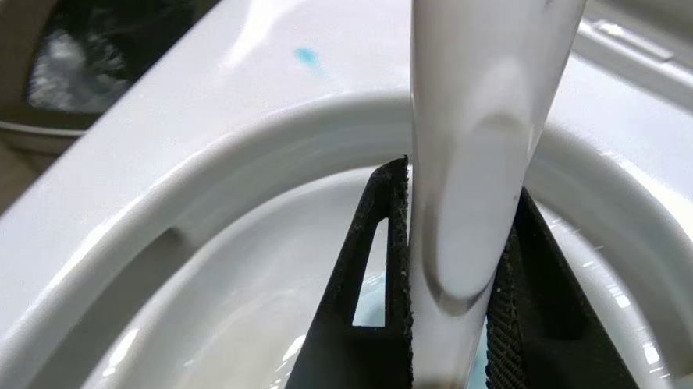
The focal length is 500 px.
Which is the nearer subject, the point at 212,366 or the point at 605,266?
the point at 605,266

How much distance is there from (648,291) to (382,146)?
16.4cm

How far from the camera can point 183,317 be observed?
0.937ft

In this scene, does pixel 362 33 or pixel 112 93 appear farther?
pixel 112 93

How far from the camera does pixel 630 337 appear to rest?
265mm

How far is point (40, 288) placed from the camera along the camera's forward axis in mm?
215

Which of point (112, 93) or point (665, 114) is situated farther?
point (112, 93)

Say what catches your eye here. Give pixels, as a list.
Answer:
- toilet brush (475, 159)

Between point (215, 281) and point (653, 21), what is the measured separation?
26.7 cm

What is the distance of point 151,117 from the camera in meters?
0.25

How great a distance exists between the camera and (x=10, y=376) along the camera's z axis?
20.6 cm

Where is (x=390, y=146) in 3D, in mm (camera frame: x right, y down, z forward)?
(26, -27, 289)

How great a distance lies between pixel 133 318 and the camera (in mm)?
258

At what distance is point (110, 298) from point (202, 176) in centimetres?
6.9

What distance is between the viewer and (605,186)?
244 millimetres

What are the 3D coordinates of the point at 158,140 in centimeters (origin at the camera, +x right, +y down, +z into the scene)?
(-8.8, -2.5, 24.7)

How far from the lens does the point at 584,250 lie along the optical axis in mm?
279

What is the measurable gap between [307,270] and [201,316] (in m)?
0.07
